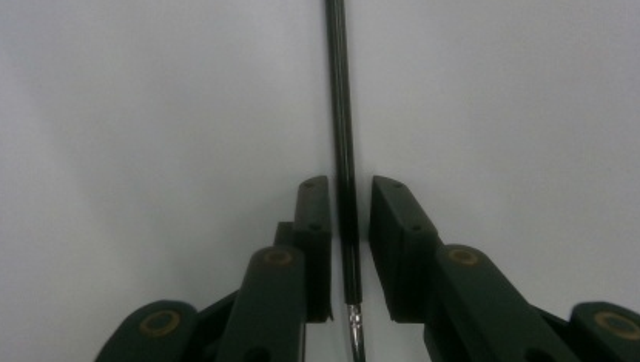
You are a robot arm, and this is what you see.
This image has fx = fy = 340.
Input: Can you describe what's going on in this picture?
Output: A pair of dark gripper fingers reaches in from the bottom of the view, over a plain, pale surface. A slim, dark rod runs from the top edge down through the gap between the fingers, ending in a shiny, silvery part near the bottom.
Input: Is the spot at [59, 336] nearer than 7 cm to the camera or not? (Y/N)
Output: N.
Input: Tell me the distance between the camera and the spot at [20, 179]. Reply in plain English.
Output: I'd say 11.4 cm.
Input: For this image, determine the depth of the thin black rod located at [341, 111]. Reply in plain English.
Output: Roughly 11.1 cm from the viewpoint.
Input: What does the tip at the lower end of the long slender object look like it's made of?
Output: Shiny, silvery metal
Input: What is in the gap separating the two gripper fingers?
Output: A thin black rod
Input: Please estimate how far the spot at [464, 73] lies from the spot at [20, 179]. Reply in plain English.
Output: Looks like 15.6 cm.
